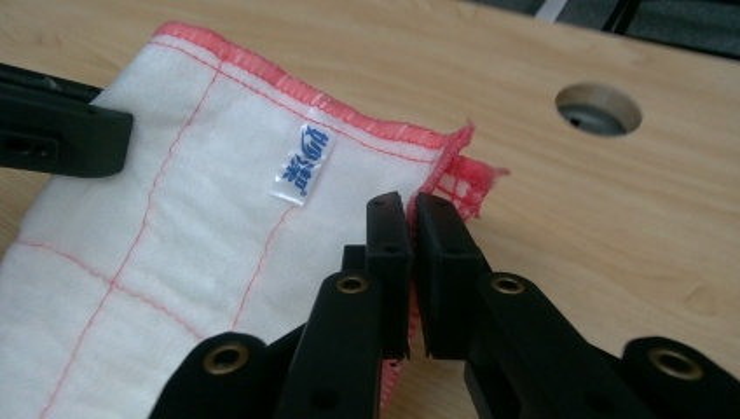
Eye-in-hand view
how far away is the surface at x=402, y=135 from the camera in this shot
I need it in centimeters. 11
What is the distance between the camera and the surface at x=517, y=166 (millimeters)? 211
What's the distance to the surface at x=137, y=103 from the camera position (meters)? 0.13
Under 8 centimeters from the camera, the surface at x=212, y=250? No
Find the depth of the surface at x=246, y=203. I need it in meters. 0.13
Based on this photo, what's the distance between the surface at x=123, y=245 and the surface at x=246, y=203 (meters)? 0.04
